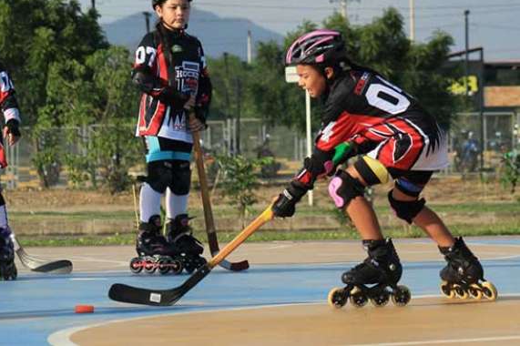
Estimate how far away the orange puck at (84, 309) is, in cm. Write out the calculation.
Endpoints: (74, 309), (94, 309)
Real size ≈ 11.1 cm
Apparent size = 94 - 74 = 20 px
Focal length ≈ 1500 px
Depth = focal length × real size / apparent size = 1500 × 11.1 / 20 = 832.5 cm
